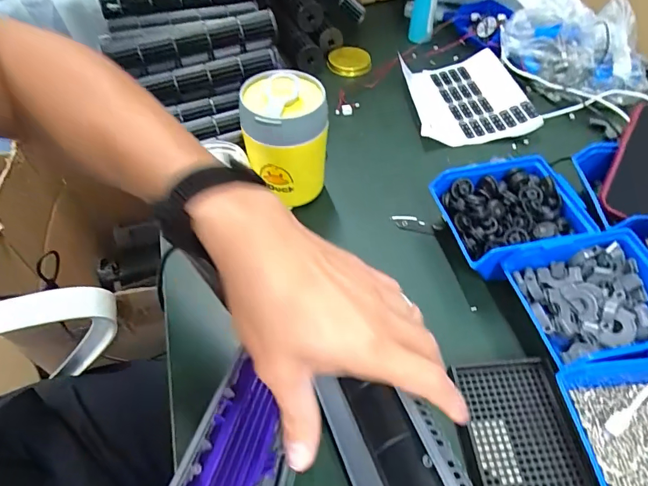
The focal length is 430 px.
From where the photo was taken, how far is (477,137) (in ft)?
1.995

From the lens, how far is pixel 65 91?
0.917 ft

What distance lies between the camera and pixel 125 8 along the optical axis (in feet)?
2.219

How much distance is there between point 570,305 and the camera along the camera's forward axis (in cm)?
40.8

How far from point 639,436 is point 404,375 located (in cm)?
24.5

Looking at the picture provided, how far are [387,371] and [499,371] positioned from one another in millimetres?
188

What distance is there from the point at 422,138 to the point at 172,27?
15.60 inches

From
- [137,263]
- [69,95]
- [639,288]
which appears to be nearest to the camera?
[69,95]

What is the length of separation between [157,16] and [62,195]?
2.272 feet

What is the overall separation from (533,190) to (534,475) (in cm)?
27.9

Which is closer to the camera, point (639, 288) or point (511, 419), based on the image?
point (511, 419)

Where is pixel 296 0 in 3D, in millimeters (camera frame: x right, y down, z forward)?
(-47, -405, 720)

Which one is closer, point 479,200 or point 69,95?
point 69,95

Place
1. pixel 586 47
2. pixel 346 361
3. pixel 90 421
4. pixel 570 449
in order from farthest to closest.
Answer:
pixel 586 47 → pixel 90 421 → pixel 570 449 → pixel 346 361

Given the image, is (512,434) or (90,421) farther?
(90,421)

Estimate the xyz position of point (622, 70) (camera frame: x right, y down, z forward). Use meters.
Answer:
(0.444, -0.256, 0.634)

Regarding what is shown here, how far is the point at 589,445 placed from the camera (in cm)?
32.4

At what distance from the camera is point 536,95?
2.162 feet

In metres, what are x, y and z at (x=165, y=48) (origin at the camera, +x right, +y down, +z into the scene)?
(-0.219, -0.270, 0.598)

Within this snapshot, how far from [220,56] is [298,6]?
0.216m

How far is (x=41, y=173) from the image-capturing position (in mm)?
1102

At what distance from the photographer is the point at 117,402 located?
19.78 inches

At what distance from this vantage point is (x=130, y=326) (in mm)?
739
